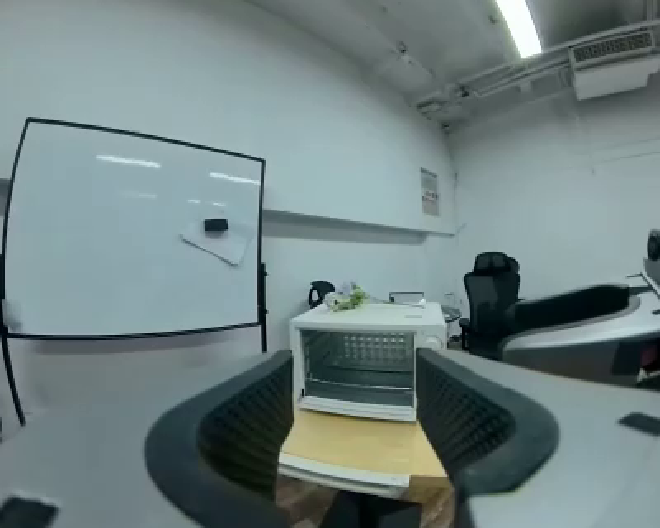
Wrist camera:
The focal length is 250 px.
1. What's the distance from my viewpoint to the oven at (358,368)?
34.4in, roughly.
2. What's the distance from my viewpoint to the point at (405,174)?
93.4in, roughly.
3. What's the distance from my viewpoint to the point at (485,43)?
62.5in, roughly.
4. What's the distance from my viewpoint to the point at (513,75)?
70.9in, roughly.
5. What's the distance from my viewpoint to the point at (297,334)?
27.8in, roughly.
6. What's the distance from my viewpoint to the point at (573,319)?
5.5in, roughly.
